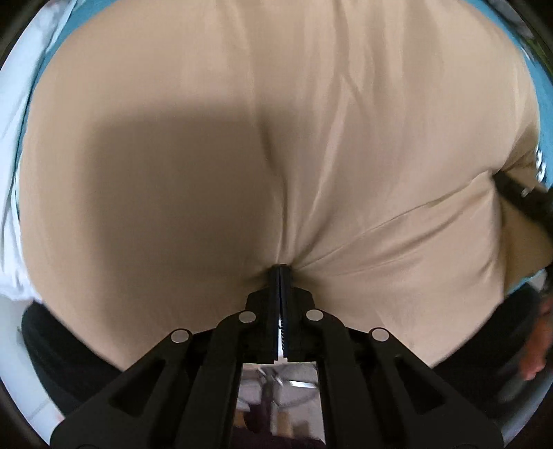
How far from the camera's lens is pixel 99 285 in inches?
4.70

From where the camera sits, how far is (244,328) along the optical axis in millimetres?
70

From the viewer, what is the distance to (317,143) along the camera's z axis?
0.351 ft

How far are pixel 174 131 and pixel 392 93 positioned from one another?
0.436ft

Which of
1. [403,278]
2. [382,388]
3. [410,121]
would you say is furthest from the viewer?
[403,278]

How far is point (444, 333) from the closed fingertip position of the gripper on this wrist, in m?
0.17

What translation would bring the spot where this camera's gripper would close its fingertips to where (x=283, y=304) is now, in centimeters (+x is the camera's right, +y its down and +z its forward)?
(0.3, 0.1, -4.0)

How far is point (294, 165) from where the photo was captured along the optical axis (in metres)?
0.11

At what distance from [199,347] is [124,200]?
103 millimetres

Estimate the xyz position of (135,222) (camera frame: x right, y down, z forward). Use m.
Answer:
(-0.089, -0.001, 0.112)

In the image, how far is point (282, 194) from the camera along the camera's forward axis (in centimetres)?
11.2

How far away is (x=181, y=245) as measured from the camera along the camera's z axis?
11.4 centimetres

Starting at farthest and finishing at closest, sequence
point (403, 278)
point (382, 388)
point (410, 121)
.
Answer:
point (403, 278), point (410, 121), point (382, 388)

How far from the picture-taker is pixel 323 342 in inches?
2.48

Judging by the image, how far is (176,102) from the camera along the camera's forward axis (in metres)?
0.10

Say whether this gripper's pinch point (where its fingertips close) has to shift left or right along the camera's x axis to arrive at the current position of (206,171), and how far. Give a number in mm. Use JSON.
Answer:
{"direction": "left", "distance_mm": 38}

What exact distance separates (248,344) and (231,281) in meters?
0.06

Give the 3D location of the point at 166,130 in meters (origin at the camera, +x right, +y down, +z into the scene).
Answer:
(-0.065, -0.055, 0.104)

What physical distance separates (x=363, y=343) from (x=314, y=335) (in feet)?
0.06

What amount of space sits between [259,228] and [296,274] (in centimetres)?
3.6

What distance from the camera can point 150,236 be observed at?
11.3cm

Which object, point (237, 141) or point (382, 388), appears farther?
point (237, 141)

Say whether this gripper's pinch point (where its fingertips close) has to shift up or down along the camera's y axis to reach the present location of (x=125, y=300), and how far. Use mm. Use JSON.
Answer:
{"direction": "down", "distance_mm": 22}

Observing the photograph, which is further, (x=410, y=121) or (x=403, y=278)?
(x=403, y=278)

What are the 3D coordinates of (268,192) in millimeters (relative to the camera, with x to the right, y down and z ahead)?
(-5, -17, 112)

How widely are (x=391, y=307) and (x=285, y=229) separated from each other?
0.315ft
